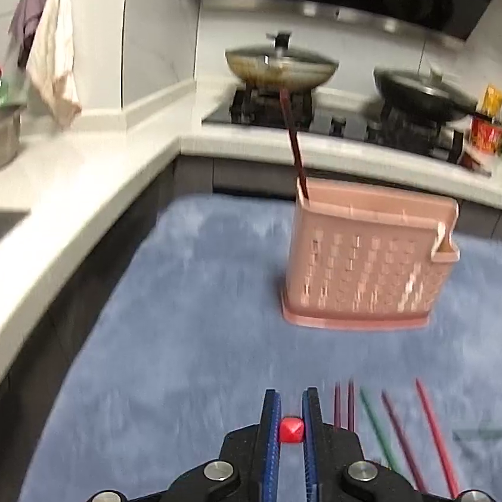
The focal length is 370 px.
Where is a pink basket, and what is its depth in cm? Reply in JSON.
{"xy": [374, 254], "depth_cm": 35.5}
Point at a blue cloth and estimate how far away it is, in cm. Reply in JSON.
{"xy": [185, 349], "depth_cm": 36.9}
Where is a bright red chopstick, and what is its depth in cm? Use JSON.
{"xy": [424, 394], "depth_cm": 36.1}
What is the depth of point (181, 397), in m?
0.326
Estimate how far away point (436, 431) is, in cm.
32.8
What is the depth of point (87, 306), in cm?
47.1
